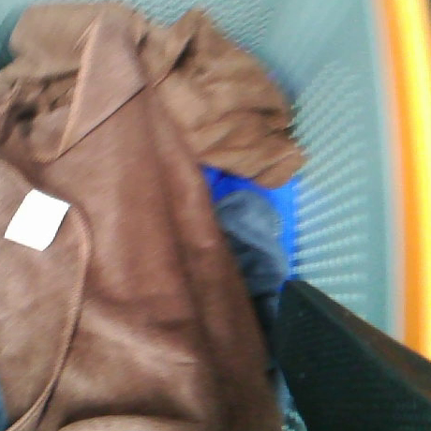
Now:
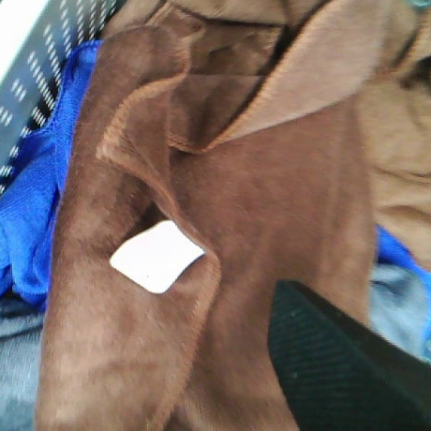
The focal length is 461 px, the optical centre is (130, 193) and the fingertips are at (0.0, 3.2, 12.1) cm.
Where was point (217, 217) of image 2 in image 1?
[77, 189]
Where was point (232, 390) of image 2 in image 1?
[121, 297]
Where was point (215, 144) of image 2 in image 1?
[63, 149]
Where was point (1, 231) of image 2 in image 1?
out of view
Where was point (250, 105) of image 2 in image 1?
[71, 116]
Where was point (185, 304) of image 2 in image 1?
[72, 252]
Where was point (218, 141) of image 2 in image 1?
[64, 147]
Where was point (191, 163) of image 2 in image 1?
[53, 166]
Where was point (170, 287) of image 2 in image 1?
[54, 241]
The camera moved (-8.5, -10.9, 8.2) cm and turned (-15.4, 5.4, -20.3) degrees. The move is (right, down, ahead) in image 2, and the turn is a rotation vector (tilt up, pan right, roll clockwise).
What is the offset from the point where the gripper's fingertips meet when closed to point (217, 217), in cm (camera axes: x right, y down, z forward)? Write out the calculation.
In image 1: (77, 189)
Lens distortion: small
Corrected for the turn = (77, 189) rotated by (15.4, -5.4, 20.3) degrees = (57, 36)
Disparity in y = 36 - 217 = -181 px
Pixels from centre = 36 - 193 = -157 px
Depth = (focal length · move down - pixels from centre · move ahead) / disparity = (461 · (-10.9) - (-157) · 8.2) / (-181) = (-5024.9 - (-1287.4)) / (-181) = -3737.5 / (-181) = 20.6 cm
Right of the camera = (x - centre x) · depth / focal length = (217 - 130) · 20.6 / 461 = 3.9 cm
Down from the camera = (y - centre y) · depth / focal length = (217 - 193) · 20.6 / 461 = 1.1 cm
From the fingertips = (right, down, depth) - fingertips = (3.9, 1.1, 20.6) - (0.0, 3.2, 12.1) = (3.9, -2.1, 8.5) cm
Would closing now pinch that exact spot? no
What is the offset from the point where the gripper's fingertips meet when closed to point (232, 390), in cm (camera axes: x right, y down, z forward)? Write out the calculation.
In image 1: (121, 297)
Lens distortion: small
Corrected for the turn = (121, 297) rotated by (15.4, -5.4, 20.3) degrees = (65, 157)
Disparity in y = 157 - 390 = -233 px
Pixels from centre = 157 - 193 = -36 px
Depth = (focal length · move down - pixels from centre · move ahead) / disparity = (461 · (-10.9) - (-36) · 8.2) / (-233) = (-5024.9 - (-295.2)) / (-233) = -4729.7 / (-233) = 20.3 cm
Right of the camera = (x - centre x) · depth / focal length = (232 - 130) · 20.3 / 461 = 4.5 cm
Down from the camera = (y - centre y) · depth / focal length = (390 - 193) · 20.3 / 461 = 8.7 cm
From the fingertips = (right, down, depth) - fingertips = (4.5, 8.7, 20.3) - (0.0, 3.2, 12.1) = (4.5, 5.5, 8.2) cm
Would closing now pinch that exact spot? no
